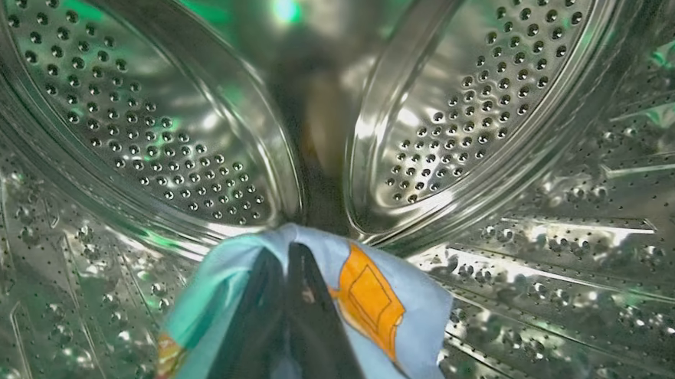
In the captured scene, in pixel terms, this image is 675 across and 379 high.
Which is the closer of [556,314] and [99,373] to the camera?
[99,373]

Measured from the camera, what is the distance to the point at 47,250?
268 mm

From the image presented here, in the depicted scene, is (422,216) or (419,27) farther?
(422,216)

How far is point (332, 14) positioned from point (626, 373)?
12.14 inches

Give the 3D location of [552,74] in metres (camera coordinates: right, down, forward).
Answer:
(0.184, -0.099, 0.343)

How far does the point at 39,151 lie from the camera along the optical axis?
287 millimetres

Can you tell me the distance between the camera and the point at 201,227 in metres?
0.386

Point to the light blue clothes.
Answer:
(412,319)

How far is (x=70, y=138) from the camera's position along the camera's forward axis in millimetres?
298

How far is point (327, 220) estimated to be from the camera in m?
0.389

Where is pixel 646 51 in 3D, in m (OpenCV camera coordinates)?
(0.232, -0.104, 0.300)

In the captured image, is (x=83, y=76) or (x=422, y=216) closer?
(x=83, y=76)

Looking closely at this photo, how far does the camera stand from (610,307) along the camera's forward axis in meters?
0.280

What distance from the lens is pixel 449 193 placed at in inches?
15.95

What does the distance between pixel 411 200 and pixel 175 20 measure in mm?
284

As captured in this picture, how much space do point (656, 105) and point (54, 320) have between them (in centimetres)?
46.5

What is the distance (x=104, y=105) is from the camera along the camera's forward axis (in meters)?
0.299

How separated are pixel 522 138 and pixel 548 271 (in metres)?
0.123
